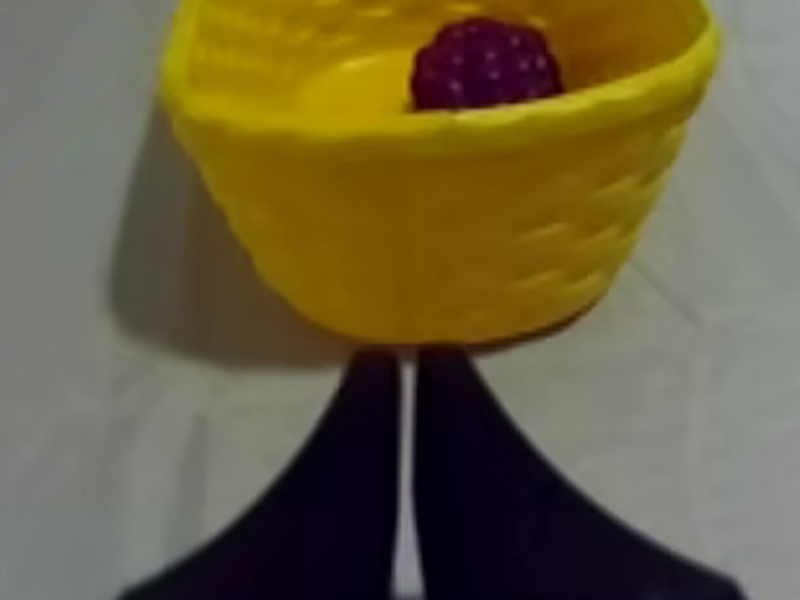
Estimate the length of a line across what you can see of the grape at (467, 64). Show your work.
Physical size ≈ 6.3 cm
Opposite edges: (413, 72), (551, 52)
Apparent size = √((551 − 413)² + (72 − 52)²) = 139 px
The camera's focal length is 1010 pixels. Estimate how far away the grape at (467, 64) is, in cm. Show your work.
Distance from the camera = focal length × physical size / apparent size = 1010 × 6.3 / 139 = 45.8 cm
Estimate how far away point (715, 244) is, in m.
0.405
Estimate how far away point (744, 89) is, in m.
0.489
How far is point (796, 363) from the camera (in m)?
0.350
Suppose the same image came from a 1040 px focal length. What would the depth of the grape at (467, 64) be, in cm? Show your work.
Distance from the camera = focal length × physical size / apparent size = 1040 × 6.3 / 139 = 47.1 cm
